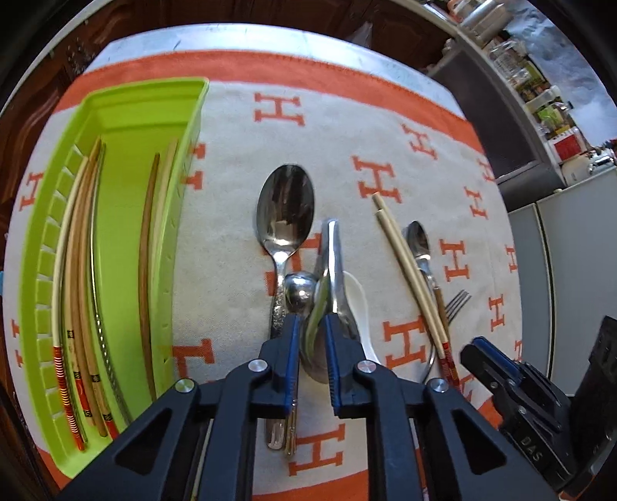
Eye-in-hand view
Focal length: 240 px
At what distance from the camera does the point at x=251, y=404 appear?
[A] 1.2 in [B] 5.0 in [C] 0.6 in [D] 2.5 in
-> D
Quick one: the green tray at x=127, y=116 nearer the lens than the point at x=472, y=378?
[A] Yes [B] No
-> A
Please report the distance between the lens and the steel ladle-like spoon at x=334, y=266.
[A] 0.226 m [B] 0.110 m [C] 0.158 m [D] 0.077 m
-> C
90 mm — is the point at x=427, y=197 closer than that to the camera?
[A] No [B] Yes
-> A
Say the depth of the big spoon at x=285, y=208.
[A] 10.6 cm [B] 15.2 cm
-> B
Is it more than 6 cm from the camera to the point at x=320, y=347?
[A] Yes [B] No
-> A
